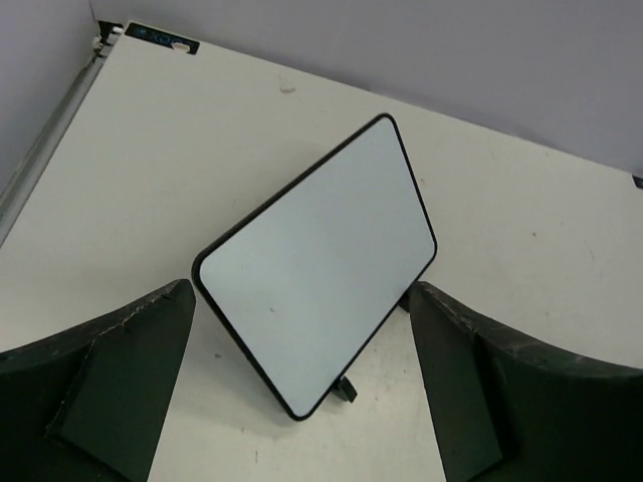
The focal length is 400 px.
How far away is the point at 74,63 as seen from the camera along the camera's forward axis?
23.24 inches

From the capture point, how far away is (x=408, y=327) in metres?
0.505

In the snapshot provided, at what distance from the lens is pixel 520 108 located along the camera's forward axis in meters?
0.706

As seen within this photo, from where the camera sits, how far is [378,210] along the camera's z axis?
0.454m

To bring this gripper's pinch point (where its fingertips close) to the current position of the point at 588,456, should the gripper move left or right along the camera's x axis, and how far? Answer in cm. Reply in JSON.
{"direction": "right", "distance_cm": 4.5}

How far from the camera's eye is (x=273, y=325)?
36.8cm

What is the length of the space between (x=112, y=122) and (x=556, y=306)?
2.265 ft

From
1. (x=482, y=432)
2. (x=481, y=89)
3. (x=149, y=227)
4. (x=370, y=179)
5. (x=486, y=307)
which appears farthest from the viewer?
(x=481, y=89)

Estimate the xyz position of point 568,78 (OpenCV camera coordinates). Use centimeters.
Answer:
(42.0, -27.4, 64.4)

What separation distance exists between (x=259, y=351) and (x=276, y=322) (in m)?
0.030

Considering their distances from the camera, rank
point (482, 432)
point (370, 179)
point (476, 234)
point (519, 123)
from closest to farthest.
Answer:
point (482, 432), point (370, 179), point (476, 234), point (519, 123)

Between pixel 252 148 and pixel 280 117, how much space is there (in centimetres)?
7.9

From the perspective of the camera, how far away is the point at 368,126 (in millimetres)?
436

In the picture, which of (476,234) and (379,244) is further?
(476,234)

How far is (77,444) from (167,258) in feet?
1.338

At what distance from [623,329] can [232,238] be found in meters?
0.622

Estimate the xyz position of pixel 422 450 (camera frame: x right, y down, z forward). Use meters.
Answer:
(0.122, 0.231, 0.440)

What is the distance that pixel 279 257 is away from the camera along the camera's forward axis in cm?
36.7

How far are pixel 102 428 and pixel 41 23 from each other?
0.597 m

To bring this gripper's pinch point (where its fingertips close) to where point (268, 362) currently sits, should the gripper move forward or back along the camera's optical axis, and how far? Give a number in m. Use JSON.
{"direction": "forward", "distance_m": 0.217}

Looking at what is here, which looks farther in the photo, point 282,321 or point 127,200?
point 127,200

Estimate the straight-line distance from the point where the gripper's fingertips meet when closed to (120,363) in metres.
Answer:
0.069

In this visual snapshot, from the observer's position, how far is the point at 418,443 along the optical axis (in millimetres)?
442

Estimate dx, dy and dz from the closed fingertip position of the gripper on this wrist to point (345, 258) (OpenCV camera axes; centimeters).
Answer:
(3.9, -0.2, 27.4)

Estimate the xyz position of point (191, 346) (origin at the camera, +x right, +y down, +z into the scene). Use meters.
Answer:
(-0.133, 0.111, 0.427)

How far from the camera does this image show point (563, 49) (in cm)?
60.2
